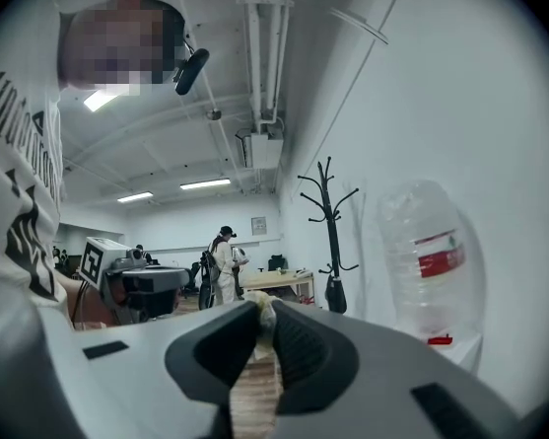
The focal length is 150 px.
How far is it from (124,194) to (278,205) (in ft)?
16.02

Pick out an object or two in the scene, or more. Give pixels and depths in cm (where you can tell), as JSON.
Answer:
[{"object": "person", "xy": [225, 262]}, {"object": "coat stand", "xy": [332, 234], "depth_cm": 90.2}]

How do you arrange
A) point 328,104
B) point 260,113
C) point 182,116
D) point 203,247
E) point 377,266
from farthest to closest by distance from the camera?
point 203,247 → point 182,116 → point 260,113 → point 328,104 → point 377,266

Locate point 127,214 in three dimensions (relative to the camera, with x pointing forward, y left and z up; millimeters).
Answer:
(3993, 5338, 234)

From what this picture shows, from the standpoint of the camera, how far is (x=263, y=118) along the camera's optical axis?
1.77 metres

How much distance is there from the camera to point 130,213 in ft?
13.18

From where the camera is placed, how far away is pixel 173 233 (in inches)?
165.31

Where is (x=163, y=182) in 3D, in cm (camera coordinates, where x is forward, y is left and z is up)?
(333.7, 297.4, 101.5)

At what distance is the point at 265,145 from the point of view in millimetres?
2341

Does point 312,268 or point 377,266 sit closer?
point 377,266

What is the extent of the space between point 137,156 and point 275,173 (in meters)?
3.48

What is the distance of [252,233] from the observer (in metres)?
4.60

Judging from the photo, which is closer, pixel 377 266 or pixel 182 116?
pixel 377 266

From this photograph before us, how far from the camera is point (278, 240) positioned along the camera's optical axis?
4698 millimetres

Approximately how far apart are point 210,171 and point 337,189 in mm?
3276

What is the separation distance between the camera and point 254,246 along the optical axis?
15.031 ft

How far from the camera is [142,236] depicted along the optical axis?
13.102 ft

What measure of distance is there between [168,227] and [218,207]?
72.63 inches
